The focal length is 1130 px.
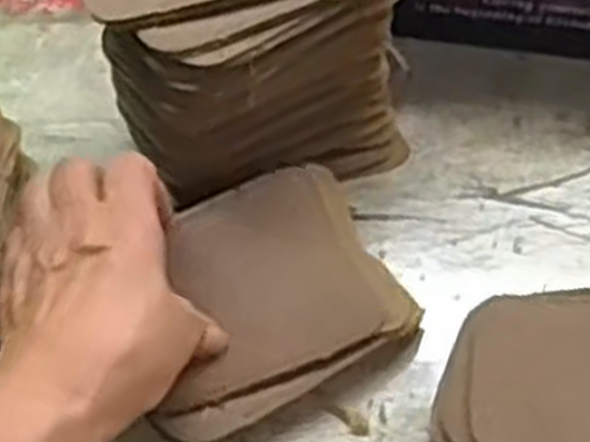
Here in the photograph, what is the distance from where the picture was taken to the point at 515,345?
465 millimetres

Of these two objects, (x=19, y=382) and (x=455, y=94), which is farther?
(x=455, y=94)

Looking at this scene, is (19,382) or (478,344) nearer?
(19,382)

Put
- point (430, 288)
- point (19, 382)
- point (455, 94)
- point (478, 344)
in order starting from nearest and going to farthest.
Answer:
point (19, 382) → point (478, 344) → point (430, 288) → point (455, 94)

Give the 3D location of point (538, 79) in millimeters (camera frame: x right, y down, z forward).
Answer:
(131, -77, 610)

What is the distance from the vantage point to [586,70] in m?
0.609

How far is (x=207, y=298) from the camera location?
0.494 metres

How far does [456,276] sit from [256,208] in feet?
0.333

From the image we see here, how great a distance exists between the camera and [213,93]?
1.605ft

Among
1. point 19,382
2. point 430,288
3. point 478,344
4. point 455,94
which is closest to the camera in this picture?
point 19,382

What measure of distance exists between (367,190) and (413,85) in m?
0.078

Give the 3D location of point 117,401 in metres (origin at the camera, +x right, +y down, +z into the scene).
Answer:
(-0.060, 0.061, 0.381)

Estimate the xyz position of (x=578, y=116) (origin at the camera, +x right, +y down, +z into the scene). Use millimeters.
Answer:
(148, -55, 589)

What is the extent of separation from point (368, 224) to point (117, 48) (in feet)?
0.484

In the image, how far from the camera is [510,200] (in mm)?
558

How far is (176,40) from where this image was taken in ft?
1.592

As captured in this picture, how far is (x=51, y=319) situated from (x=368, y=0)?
208 mm

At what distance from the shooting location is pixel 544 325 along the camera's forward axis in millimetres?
470

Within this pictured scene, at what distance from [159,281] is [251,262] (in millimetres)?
90

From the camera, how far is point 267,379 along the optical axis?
18.95 inches

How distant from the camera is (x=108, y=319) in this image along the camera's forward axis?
1.310 ft

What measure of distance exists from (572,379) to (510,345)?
28mm
